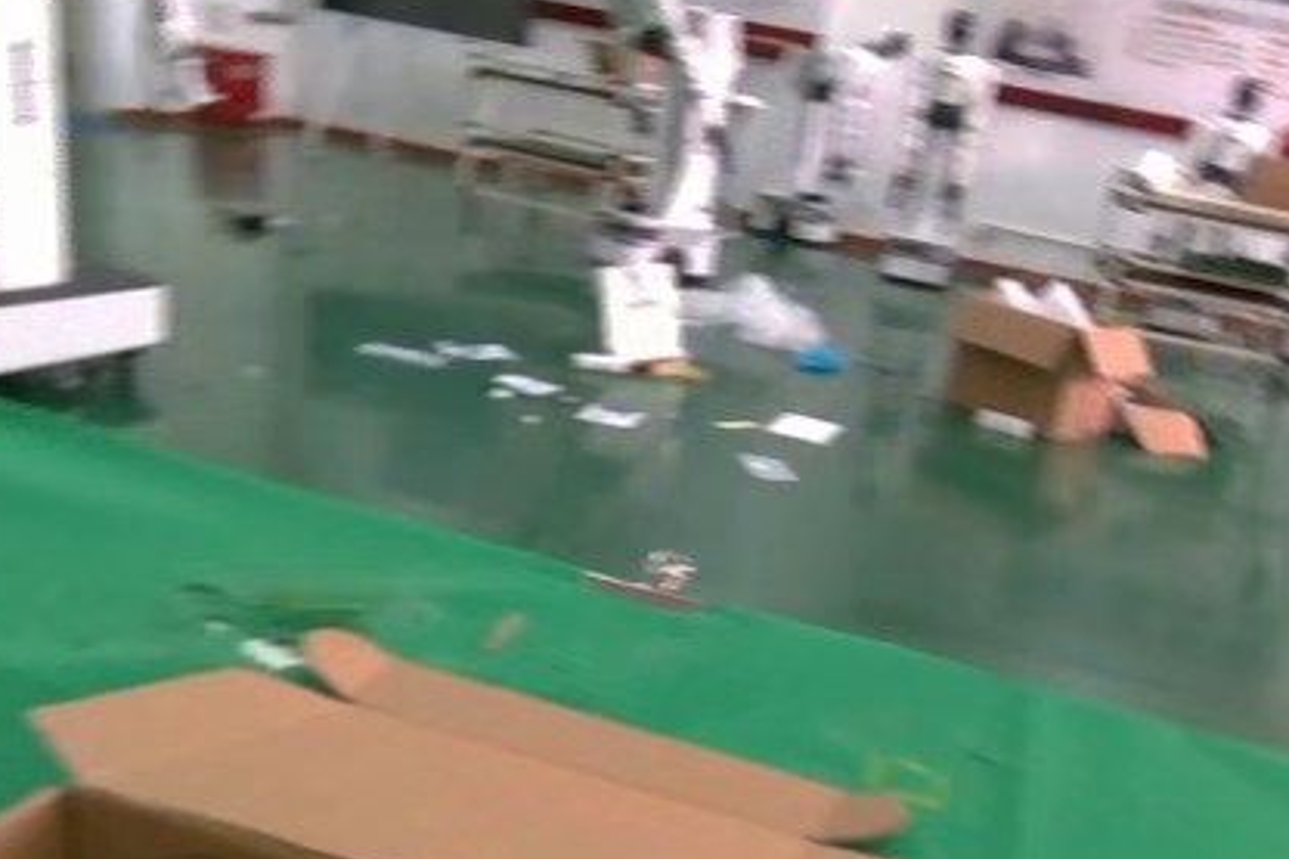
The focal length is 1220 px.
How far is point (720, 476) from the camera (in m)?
3.470
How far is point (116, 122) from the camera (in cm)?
588.6
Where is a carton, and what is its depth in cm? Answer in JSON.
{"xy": [1024, 364], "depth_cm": 419.4}
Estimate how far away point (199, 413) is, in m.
3.135
